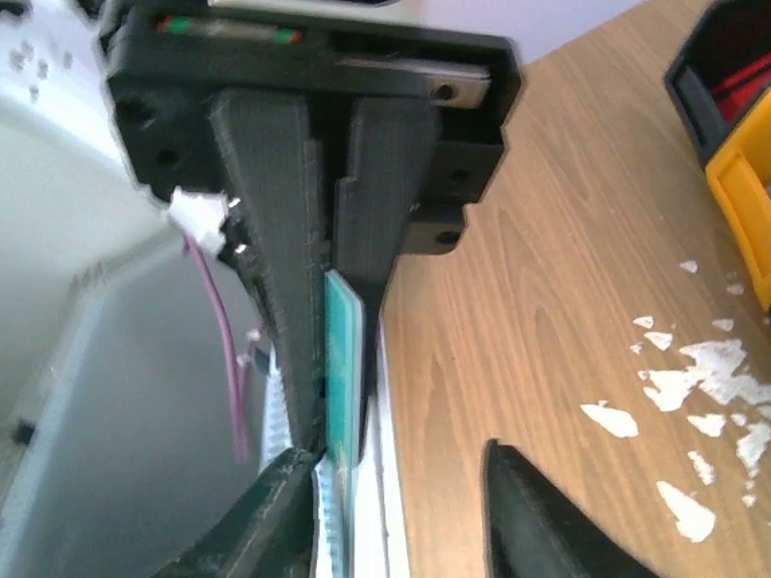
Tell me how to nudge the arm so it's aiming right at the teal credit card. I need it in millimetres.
Left by 10 millimetres; up by 29 millimetres
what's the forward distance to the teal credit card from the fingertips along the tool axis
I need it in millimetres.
Around 11 millimetres
